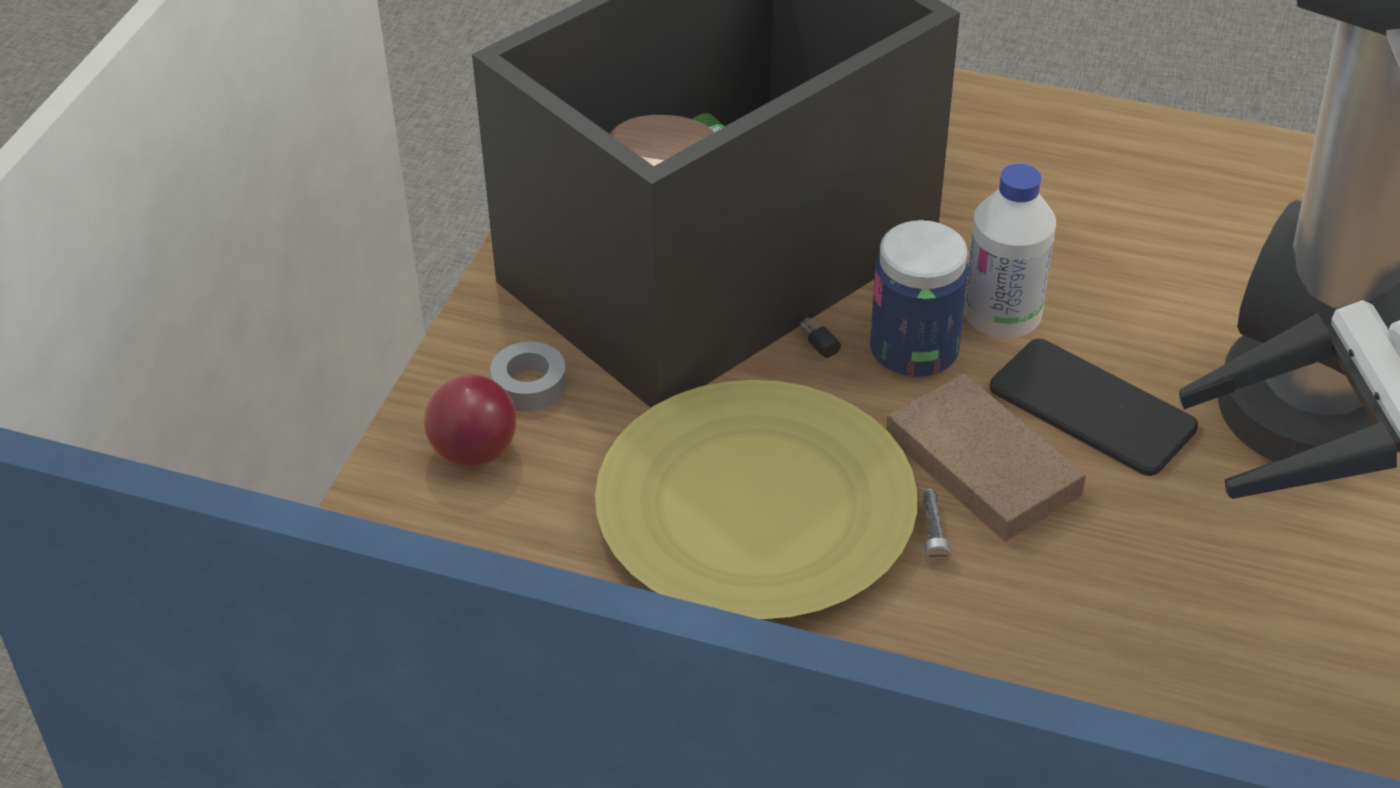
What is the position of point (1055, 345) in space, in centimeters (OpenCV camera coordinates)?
(27.2, -3.7, 152.9)

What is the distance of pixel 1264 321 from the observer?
54.96 inches

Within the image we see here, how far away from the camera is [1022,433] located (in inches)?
56.83

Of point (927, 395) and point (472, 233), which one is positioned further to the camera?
point (472, 233)

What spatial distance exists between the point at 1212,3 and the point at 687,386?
1.986m

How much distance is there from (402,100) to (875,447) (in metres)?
1.748

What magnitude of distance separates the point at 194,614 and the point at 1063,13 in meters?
2.434

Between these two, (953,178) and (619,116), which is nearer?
(619,116)

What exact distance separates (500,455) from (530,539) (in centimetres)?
7.2

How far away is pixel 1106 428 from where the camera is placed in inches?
57.73

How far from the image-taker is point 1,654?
89.90 inches

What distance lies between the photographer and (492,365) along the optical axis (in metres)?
1.503

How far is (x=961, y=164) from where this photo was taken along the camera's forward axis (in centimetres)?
170.1

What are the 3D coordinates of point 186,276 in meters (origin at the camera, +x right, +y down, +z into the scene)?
(-0.444, -0.102, 1.728)

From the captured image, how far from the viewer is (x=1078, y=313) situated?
1.567m

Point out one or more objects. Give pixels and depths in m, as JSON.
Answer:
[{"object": "phone", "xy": [1094, 406], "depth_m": 1.483}, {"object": "bolt", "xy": [936, 542], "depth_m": 1.375}]

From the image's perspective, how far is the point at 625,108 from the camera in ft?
5.151

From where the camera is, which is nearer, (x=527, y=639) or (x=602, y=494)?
(x=527, y=639)
